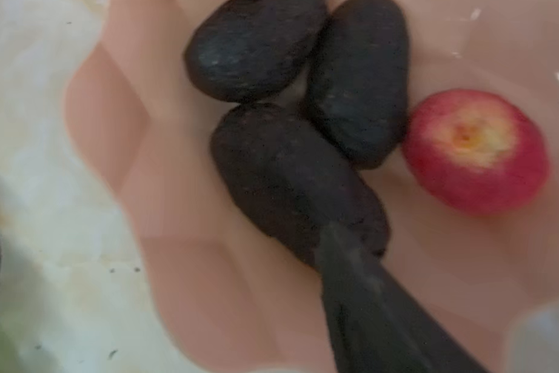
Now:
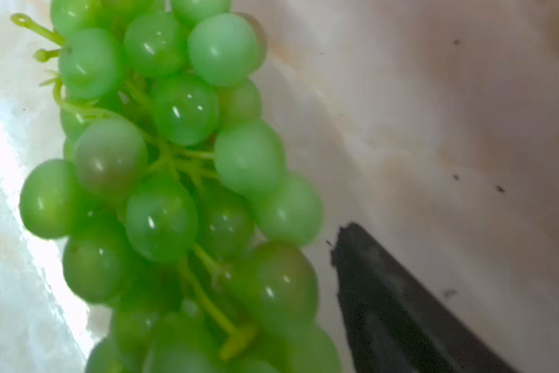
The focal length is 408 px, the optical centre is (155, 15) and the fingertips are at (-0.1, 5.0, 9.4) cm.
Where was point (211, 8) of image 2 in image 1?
out of view
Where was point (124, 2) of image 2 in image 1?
out of view
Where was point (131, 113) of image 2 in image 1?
out of view
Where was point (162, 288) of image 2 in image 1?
out of view
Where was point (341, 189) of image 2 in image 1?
[43, 302]
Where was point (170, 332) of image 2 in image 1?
out of view
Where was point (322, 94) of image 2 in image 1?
[28, 240]
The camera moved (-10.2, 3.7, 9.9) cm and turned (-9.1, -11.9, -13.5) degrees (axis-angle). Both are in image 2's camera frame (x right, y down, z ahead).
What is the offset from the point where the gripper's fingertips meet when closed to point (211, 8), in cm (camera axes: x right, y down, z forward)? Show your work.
Same point in image 1: out of view, so can't triangulate
Depth ≈ 11.5 cm
Right of the camera = (x − centre x) × depth ÷ focal length = (211 − 155) × 11.5 ÷ 408 = 1.6 cm
Down from the camera = (y − centre y) × depth ÷ focal length = (8 − 15) × 11.5 ÷ 408 = -0.2 cm
From the fingertips = (right, down, depth) − fingertips = (1.6, -0.2, 11.5) − (-0.1, 5.0, 9.4) = (1.7, -5.2, 2.1) cm
Between the fingers? no
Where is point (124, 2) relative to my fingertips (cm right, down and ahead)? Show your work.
Same point in image 1: out of view, so can't triangulate
Depth ≈ 11.3 cm
Right of the camera = (x − centre x) × depth ÷ focal length = (124 − 155) × 11.3 ÷ 408 = -0.9 cm
Down from the camera = (y − centre y) × depth ÷ focal length = (2 − 15) × 11.3 ÷ 408 = -0.4 cm
From the fingertips = (right, down, depth) − fingertips = (-0.9, -0.4, 11.3) − (-0.1, 5.0, 9.4) = (-0.8, -5.4, 1.9) cm
Between the fingers? no
